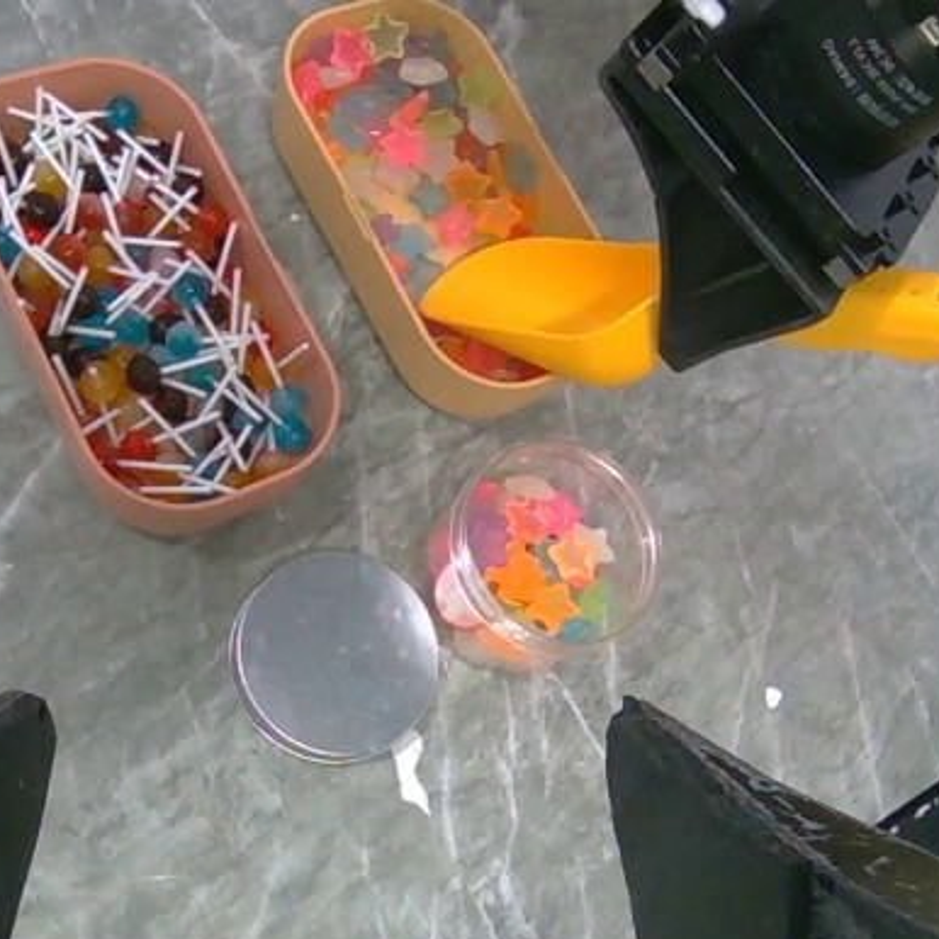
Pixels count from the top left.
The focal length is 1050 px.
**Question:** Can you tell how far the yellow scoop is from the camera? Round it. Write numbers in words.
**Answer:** forty-one centimetres

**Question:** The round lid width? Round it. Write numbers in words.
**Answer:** eight centimetres

